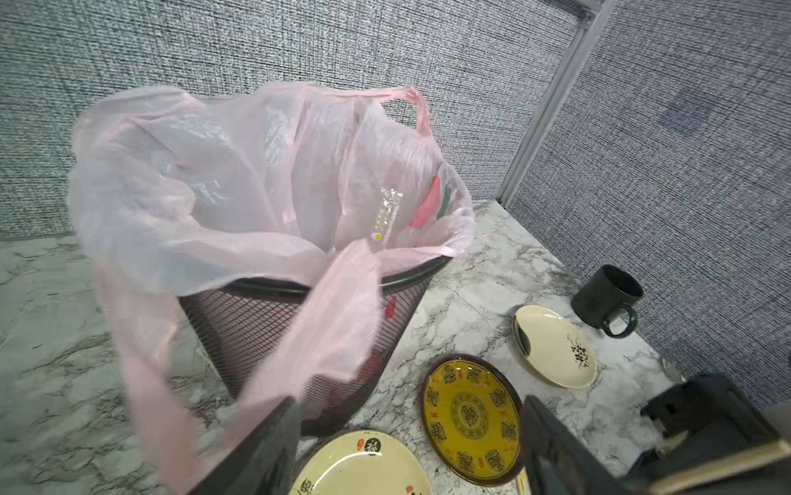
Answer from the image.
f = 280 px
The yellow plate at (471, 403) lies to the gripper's right.
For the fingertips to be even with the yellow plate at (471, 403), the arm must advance 7 in.
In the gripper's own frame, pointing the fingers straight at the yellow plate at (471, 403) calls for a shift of 4 in to the right and 10 in down.
